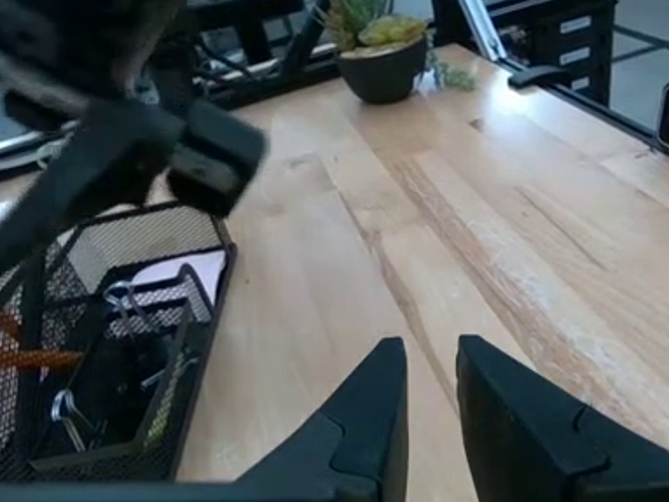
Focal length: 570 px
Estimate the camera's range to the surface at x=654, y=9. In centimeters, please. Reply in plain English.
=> 338.9 centimetres from the camera.
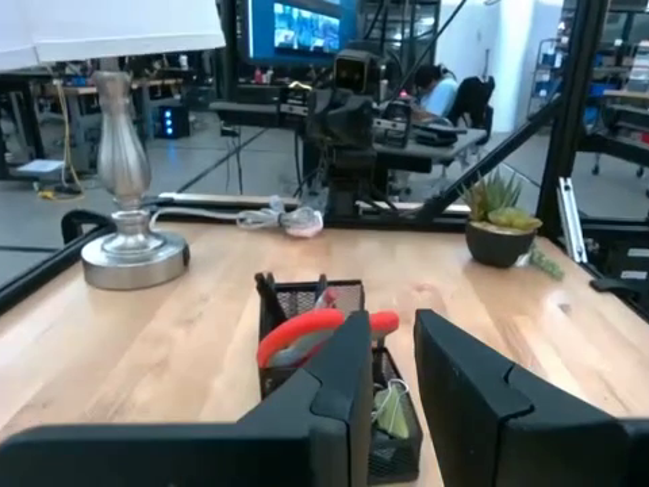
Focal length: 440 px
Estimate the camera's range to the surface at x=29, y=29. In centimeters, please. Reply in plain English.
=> 37.4 centimetres from the camera.
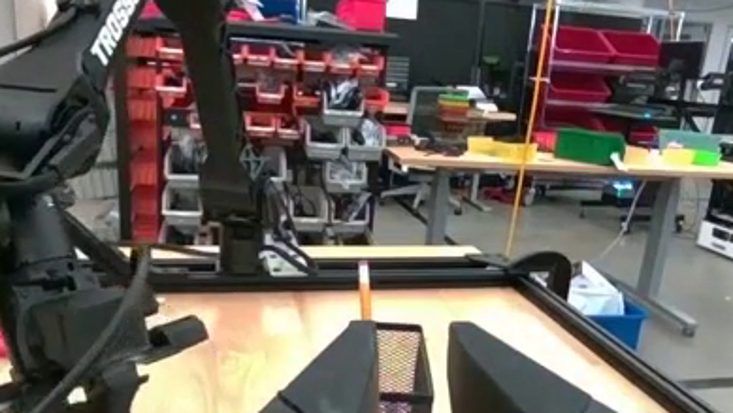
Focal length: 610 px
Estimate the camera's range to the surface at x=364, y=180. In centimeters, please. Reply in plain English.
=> 233.4 centimetres from the camera.
